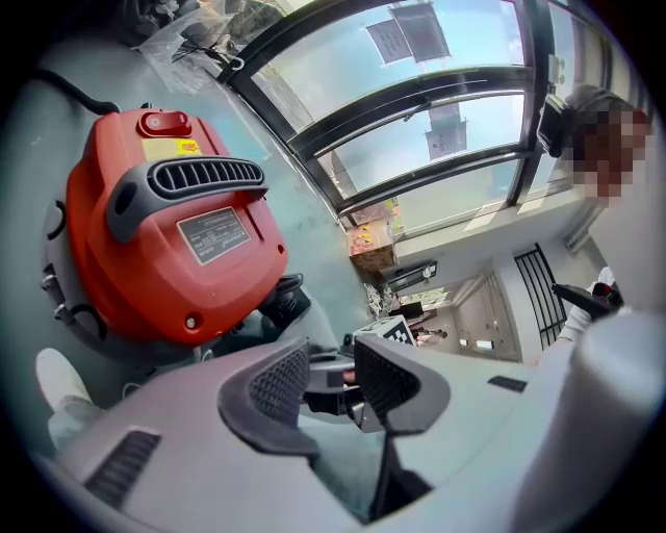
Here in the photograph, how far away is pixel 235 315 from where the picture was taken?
10.4cm

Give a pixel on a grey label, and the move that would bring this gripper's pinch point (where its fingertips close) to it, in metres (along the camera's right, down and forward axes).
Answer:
(212, 236), offset (-0.102, -0.075, -0.005)

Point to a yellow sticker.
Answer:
(175, 149)

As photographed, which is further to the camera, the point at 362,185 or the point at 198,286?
the point at 362,185

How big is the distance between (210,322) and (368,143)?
1604 millimetres

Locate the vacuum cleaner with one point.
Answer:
(167,239)

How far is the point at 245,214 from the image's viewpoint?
140 millimetres

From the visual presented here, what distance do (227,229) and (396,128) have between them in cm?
158.2

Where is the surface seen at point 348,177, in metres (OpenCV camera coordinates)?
(0.159, -0.900, 1.484)

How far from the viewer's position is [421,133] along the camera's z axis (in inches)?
40.61

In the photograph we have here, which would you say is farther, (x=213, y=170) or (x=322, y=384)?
(x=322, y=384)

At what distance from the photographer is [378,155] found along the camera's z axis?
1.265 m

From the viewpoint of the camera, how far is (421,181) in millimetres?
1374

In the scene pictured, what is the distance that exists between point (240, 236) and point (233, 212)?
2.5cm

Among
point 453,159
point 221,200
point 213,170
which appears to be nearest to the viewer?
point 213,170

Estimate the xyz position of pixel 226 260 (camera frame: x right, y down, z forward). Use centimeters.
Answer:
(-8.3, -0.3, 10.9)

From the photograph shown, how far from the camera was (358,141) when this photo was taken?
114.9 cm

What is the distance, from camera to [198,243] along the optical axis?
93 millimetres

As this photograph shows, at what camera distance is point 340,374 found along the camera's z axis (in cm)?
15.4

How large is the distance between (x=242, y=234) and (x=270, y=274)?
0.148 feet
